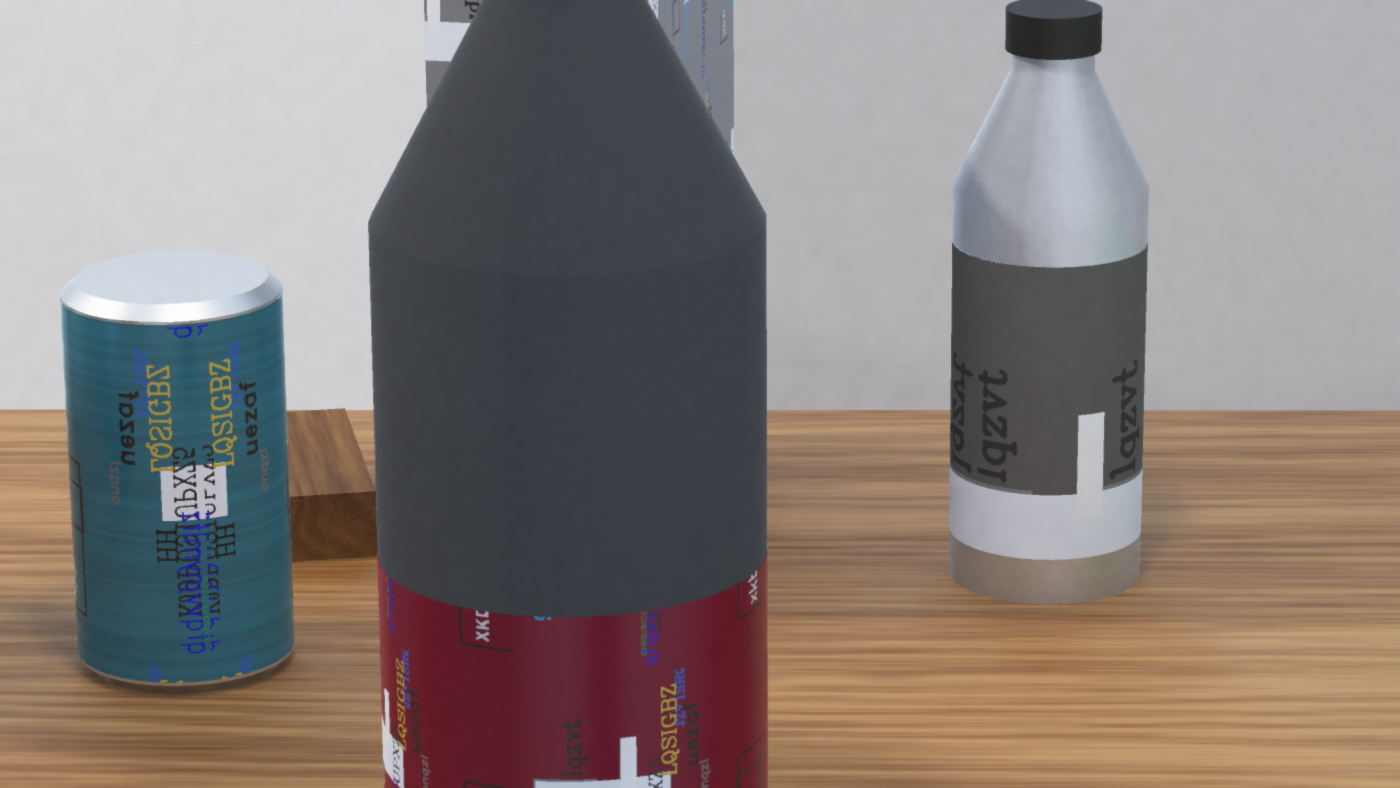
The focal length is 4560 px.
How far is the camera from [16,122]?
247.9 cm

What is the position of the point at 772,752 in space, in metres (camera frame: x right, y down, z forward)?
(0.021, 0.104, 1.324)

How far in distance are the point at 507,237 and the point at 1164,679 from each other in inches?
18.26

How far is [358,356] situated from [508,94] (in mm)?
1549

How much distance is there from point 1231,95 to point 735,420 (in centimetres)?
338.8

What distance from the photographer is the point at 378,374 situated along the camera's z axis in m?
1.00

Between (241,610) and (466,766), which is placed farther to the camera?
(241,610)

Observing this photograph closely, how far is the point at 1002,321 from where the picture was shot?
1.42 metres

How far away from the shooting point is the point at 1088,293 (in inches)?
55.54

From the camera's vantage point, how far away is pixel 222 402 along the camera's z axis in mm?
1344

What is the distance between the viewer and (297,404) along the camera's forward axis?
2525 millimetres

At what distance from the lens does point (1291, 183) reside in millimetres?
4395

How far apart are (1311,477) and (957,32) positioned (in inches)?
103.97

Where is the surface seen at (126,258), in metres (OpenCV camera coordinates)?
(-0.174, -0.041, 1.381)

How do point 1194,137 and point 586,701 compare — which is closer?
point 586,701

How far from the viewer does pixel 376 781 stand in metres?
1.30

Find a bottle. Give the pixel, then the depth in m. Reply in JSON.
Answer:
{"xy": [1048, 327], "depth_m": 1.412}

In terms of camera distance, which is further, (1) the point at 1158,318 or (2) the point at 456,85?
(1) the point at 1158,318
